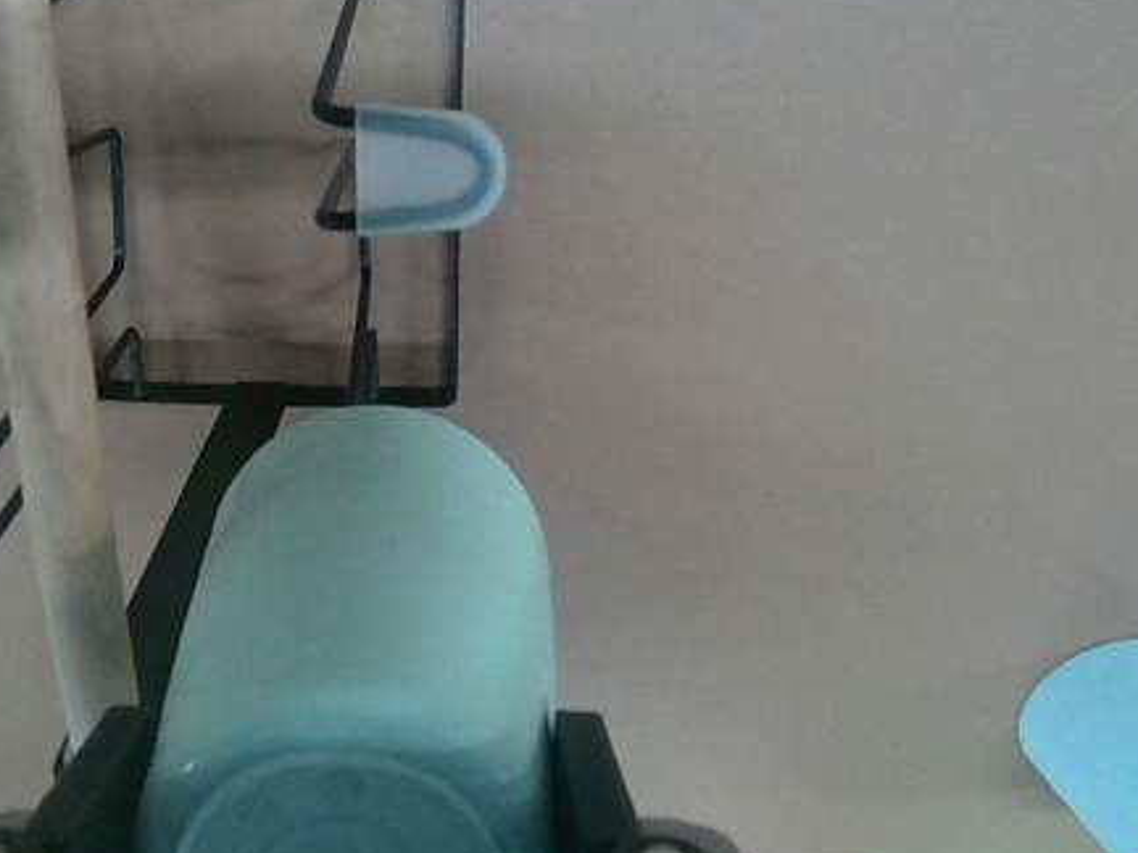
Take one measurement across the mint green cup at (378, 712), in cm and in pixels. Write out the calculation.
Actual size ≈ 5.5 cm
Edge pixels: (162, 712), (554, 712)
Size in pixels = 554 − 162 = 392 px
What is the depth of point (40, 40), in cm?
13.6
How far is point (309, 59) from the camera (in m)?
0.301
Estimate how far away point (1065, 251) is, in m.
0.319
